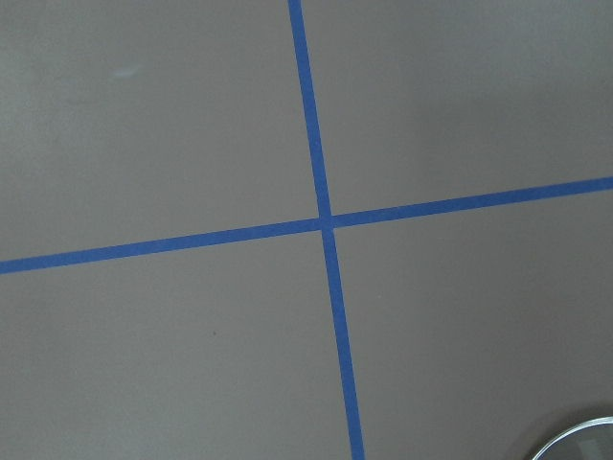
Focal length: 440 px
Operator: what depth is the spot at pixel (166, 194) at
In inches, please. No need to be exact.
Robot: 14
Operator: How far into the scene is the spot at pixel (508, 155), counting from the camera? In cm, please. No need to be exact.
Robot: 37
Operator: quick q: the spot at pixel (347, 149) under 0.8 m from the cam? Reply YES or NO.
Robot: YES
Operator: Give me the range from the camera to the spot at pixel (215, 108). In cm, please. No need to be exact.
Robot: 37
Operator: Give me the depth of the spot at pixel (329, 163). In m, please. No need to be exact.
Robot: 0.37
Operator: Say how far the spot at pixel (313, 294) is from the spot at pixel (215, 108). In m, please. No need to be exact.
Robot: 0.17
